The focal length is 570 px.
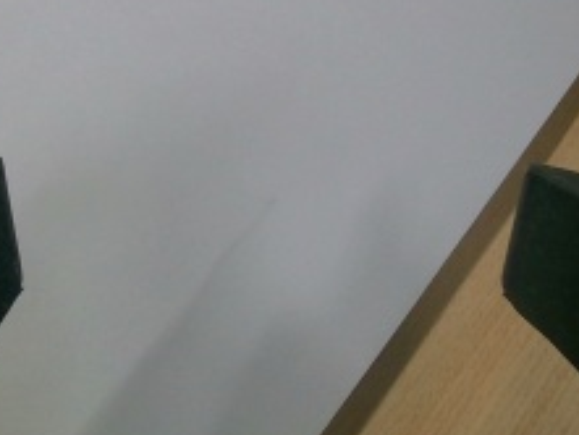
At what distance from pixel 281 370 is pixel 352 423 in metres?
0.025

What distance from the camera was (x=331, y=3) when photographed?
196 mm

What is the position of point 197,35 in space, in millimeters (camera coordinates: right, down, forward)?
(-31, -61, 188)

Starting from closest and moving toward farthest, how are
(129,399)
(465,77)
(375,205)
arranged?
1. (129,399)
2. (375,205)
3. (465,77)

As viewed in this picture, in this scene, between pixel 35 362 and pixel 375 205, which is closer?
pixel 35 362

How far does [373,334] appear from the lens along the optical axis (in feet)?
0.456

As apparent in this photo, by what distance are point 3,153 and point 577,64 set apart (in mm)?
176

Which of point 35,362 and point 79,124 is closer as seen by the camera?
point 35,362

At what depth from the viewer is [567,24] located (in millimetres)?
191

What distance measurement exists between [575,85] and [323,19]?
80mm

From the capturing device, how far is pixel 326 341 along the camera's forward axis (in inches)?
5.41

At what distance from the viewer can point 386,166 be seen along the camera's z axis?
0.536 feet

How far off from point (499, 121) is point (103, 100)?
0.119 meters

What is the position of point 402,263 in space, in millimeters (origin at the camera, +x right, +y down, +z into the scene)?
(28, 12, 148)

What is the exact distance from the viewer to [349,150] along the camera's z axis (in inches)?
6.51

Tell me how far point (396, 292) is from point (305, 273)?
0.90 inches

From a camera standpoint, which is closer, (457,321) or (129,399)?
(129,399)

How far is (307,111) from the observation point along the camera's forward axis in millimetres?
172

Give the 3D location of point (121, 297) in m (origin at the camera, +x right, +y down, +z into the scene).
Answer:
(-0.043, 0.020, 0.141)

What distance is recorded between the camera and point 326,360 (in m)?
0.135

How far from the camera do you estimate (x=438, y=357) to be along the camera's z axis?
0.153 metres

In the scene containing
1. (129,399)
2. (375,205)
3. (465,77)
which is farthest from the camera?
(465,77)

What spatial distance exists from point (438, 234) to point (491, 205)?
0.065 ft
